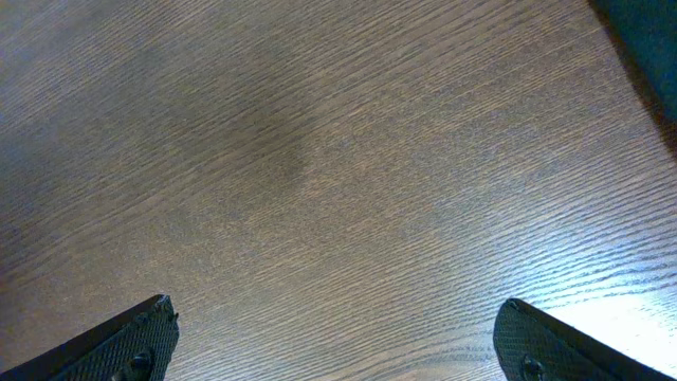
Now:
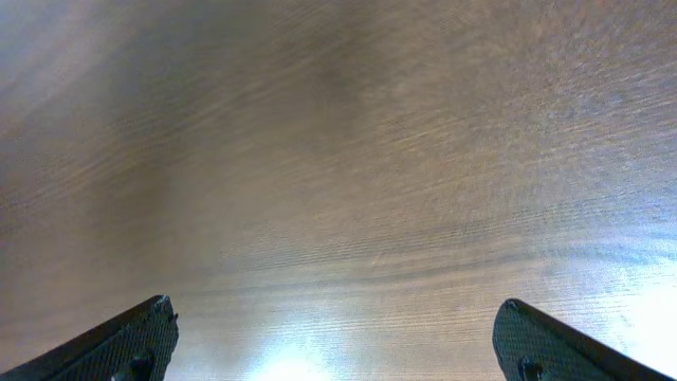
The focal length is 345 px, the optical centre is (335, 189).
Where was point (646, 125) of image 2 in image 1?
[462, 238]
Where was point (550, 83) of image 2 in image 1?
[381, 207]
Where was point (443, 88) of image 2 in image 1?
[289, 218]
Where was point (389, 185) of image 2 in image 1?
[253, 320]
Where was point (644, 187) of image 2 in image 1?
[473, 293]
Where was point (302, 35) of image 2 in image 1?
[141, 172]
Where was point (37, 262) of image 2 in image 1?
out of view
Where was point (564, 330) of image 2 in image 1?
on the gripper
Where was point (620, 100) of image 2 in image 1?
[437, 218]
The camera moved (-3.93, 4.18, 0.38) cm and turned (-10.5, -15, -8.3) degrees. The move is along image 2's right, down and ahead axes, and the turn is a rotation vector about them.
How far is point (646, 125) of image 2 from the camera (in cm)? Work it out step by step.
In image 1: (462, 238)
Lens distortion: small
Corrected for the turn = (462, 238) rotated by (10.5, 15, 8.3) degrees = (570, 204)
Disparity in y = 204 − 125 = 79 px
Pixels from centre = 204 − 189 = 15 px
Depth = (focal length × move down − pixels from centre × move ahead) / disparity = (345 × 4.18 − 15 × 0.38) / 79 = (1442.1 − 5.7) / 79 = 1436.4 / 79 = 18.2 cm
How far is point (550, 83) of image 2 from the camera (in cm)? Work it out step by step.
In image 1: (381, 207)
Lens distortion: small
Corrected for the turn = (381, 207) rotated by (10.5, 15, 8.3) degrees = (480, 156)
Disparity in y = 156 − 83 = 73 px
Pixels from centre = 156 − 189 = -33 px
Depth = (focal length × move down − pixels from centre × move ahead) / disparity = (345 × 4.18 − (-33) × 0.38) / 73 = (1442.1 − (-12.54)) / 73 = 1454.64 / 73 = 19.9 cm
